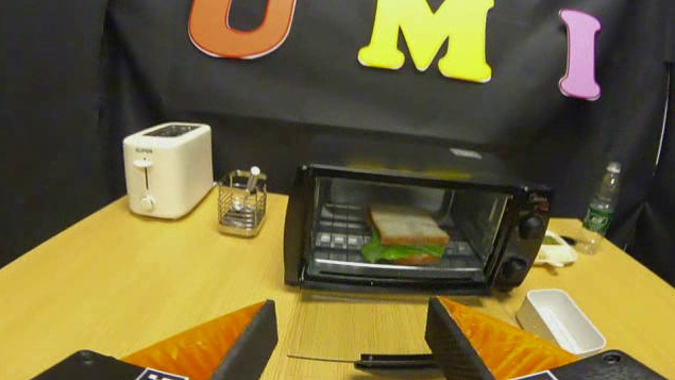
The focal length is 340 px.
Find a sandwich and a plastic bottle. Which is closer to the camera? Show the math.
Sandwich: at (408, 241), depth ≈ 43.2 cm
Plastic bottle: at (606, 196), depth ≈ 54.5 cm
Compare the depths: 43.2 < 54.5
Closer to the camera: sandwich
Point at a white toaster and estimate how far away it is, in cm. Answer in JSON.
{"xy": [167, 150], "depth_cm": 50.9}
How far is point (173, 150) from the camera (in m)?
0.516
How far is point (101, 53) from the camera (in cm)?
69.0
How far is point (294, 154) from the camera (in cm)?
81.3
